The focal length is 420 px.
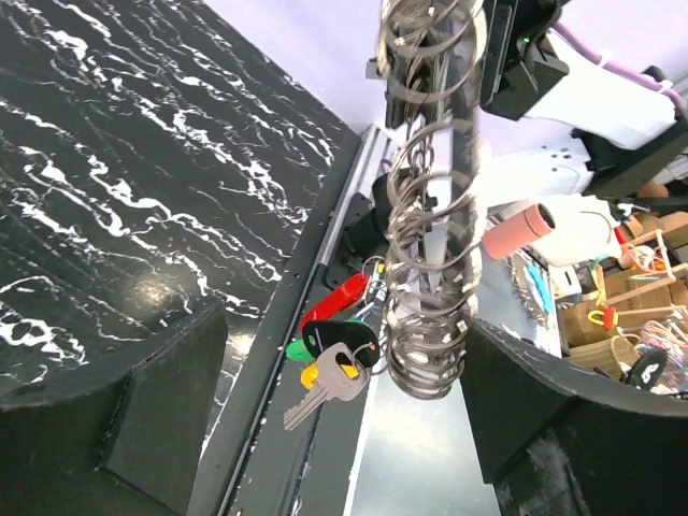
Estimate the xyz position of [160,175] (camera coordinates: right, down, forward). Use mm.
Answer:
(-211, -99, 477)

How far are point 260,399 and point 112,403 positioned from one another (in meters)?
0.38

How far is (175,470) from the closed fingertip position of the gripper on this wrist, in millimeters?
69

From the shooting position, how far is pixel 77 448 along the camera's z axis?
0.07m

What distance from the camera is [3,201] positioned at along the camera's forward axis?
1.199 feet

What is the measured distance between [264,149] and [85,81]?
22.7 cm

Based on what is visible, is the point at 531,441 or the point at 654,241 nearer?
the point at 531,441

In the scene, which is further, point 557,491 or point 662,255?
point 662,255

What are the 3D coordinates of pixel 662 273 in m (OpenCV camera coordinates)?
(2.449, 0.090, 3.199)

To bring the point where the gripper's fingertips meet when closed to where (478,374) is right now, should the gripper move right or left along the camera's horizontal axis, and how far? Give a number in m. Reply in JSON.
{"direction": "right", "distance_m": 0.040}

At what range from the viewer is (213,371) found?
0.438 feet

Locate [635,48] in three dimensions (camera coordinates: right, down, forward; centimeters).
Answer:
(44.4, -32.6, 63.4)

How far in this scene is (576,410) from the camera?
68 mm

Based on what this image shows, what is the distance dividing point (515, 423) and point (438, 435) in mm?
519

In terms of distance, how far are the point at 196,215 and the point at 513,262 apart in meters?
0.70

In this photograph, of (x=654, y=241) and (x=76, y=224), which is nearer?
(x=76, y=224)

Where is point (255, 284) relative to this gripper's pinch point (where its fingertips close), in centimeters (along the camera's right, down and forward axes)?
(-10.4, 0.7, 34.3)

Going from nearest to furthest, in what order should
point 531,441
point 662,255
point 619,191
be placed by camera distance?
1. point 531,441
2. point 619,191
3. point 662,255

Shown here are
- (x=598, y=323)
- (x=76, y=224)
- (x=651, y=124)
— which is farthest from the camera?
(x=598, y=323)

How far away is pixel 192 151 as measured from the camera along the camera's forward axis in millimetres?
521

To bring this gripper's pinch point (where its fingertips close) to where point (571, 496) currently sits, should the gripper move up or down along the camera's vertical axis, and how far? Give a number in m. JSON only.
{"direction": "down", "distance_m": 0.021}

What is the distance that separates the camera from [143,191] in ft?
1.49

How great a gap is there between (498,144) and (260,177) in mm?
454

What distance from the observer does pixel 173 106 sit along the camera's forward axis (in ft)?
1.75

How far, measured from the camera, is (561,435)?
0.237 ft

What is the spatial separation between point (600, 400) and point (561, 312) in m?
3.23

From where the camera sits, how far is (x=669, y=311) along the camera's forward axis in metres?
2.88
